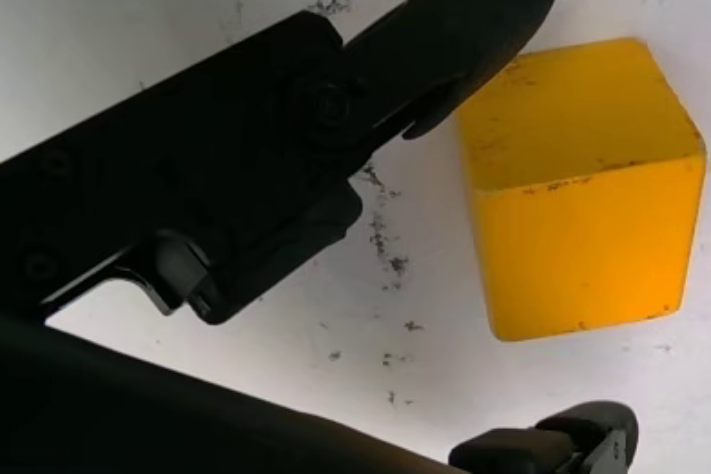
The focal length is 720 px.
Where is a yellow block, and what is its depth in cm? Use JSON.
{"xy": [583, 144], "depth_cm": 14.4}
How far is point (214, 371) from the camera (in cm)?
25.0
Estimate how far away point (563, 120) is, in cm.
15.0
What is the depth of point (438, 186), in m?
0.20
